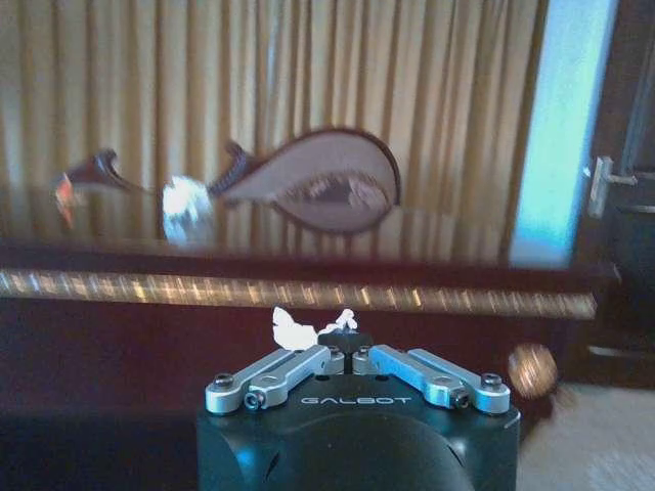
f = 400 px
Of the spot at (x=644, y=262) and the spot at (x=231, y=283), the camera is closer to the spot at (x=231, y=283).
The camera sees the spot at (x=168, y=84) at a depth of 2.20 m.
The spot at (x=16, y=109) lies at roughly 2.15 m from the camera.
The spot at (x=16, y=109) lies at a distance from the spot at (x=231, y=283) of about 2.55 m.
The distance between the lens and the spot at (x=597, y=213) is 1.63 m.
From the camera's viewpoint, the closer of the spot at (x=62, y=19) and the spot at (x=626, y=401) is the spot at (x=626, y=401).
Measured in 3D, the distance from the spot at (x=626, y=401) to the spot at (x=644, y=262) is 0.58 m.
